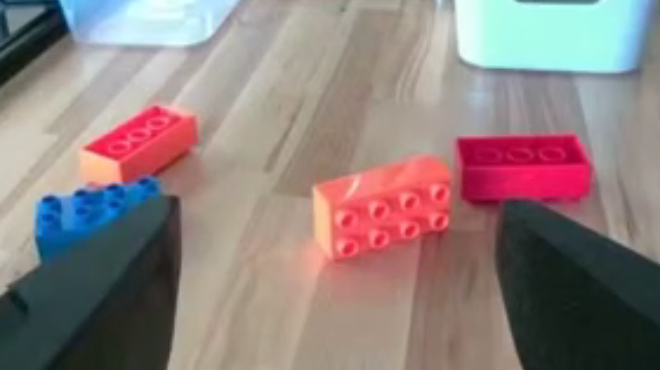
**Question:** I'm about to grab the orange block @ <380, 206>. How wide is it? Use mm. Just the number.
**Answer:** 35

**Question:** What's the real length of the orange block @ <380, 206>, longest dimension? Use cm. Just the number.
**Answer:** 6.5

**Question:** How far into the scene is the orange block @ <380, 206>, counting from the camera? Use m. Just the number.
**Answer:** 0.357

